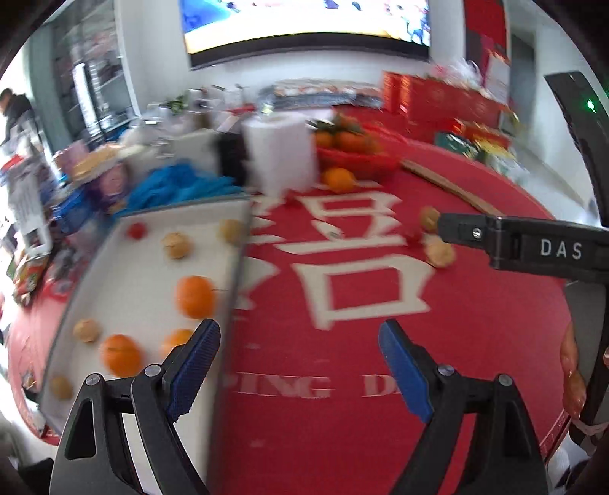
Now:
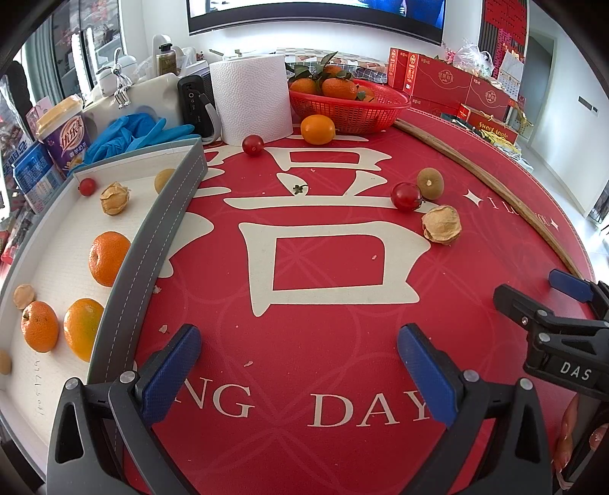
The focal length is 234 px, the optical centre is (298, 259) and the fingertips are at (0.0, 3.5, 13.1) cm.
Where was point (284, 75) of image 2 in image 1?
[308, 135]
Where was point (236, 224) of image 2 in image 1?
[292, 266]
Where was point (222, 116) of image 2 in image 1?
[259, 171]
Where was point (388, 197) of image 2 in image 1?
[400, 235]
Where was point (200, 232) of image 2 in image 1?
[265, 273]
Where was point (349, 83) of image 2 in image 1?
[361, 137]
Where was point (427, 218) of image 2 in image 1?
[429, 250]
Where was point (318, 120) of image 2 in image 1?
[340, 174]
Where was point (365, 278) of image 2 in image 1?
[390, 298]
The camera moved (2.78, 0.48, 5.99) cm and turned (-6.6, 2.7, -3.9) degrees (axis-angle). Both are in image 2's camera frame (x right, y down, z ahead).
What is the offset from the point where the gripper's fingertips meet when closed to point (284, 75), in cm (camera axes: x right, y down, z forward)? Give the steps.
Match in image 1: (308, 135)
Lens distortion: too large to triangulate
Depth ≈ 18.8 cm
Right of the camera ≈ -1.5 cm
Down from the camera ≈ -19.0 cm
From the fingertips = (right, down, depth) - fingertips = (-1.5, -19.0, 18.8) - (0.0, 3.5, 13.1) = (-1.5, -22.5, 5.7) cm
Between the fingers? no
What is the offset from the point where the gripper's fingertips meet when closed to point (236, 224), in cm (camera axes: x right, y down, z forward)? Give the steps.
Match in image 1: (292, 266)
Lens distortion: small
With the camera's turn undone = (292, 266) rotated by (6.6, -2.7, 3.9) degrees = (281, 238)
Parallax in x = 281 - 236 = 45 px
Pixels from centre = 281 - 298 = -17 px
Depth = (focal length * move right - pixels from centre * move ahead) / parallax = (234 * 2.78 - (-17) * 5.99) / 45 = (650.52 - (-101.83)) / 45 = 752.35 / 45 = 16.7 cm
Right of the camera ≈ -4.6 cm
Down from the camera ≈ -2.5 cm
From the fingertips = (right, down, depth) - fingertips = (-4.6, -2.5, 16.7) - (0.0, 3.5, 13.1) = (-4.6, -6.0, 3.6) cm
Between the fingers? no
